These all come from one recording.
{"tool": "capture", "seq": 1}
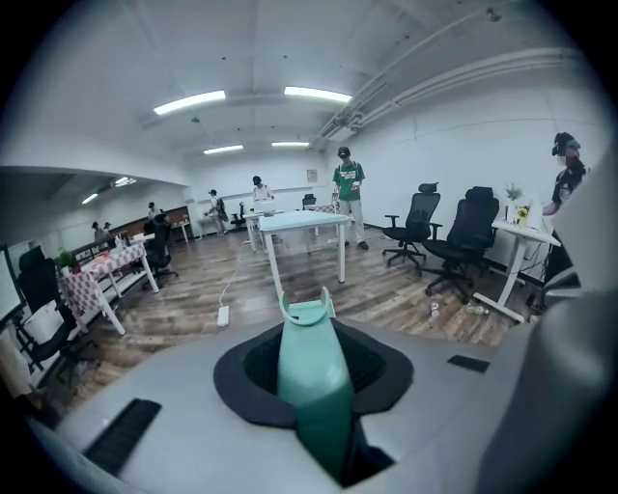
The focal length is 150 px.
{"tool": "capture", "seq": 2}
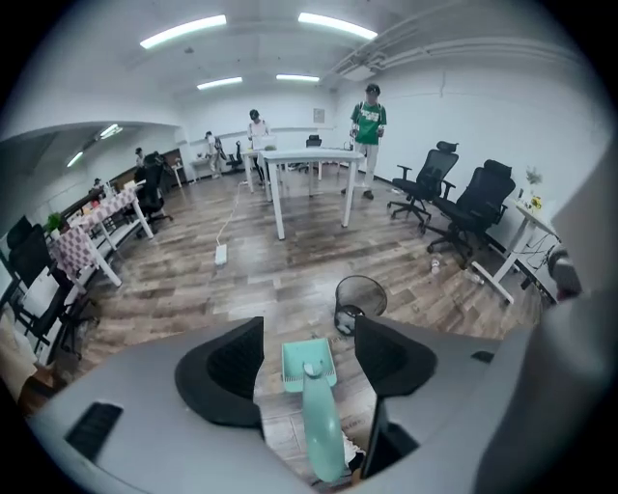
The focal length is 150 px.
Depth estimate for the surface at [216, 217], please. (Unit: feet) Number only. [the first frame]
15.5
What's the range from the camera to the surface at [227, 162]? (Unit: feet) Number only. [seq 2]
14.6
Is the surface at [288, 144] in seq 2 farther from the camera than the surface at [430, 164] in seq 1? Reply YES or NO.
YES
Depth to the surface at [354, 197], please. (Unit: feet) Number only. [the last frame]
7.9
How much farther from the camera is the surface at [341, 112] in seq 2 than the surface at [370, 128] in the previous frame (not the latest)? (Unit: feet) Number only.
3.2
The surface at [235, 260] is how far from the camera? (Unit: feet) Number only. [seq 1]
8.2
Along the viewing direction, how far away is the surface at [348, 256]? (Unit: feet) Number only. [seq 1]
7.6
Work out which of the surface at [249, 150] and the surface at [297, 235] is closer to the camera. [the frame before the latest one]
surface at [297, 235]
